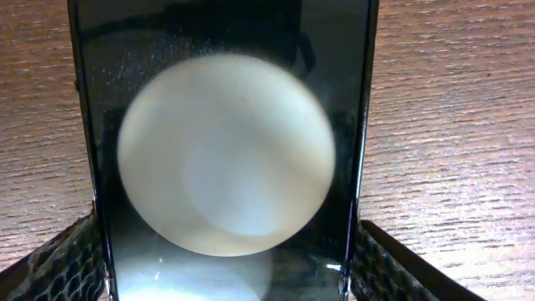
Which way should I jog the tool to line it up with the phone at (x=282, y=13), left or right? Answer: right
up or down in the cam view to aim at the phone Answer: up
